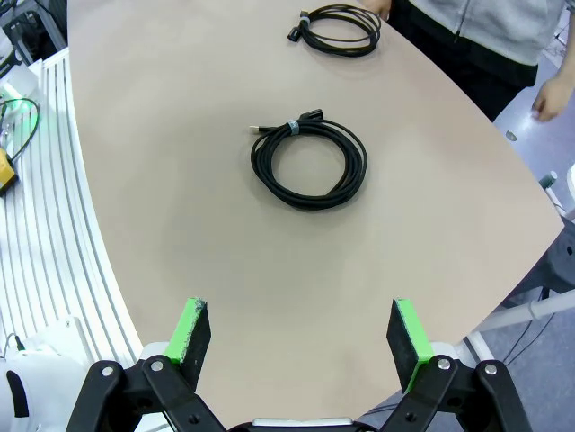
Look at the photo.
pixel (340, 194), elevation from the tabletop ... 15 mm
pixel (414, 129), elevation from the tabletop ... 0 mm
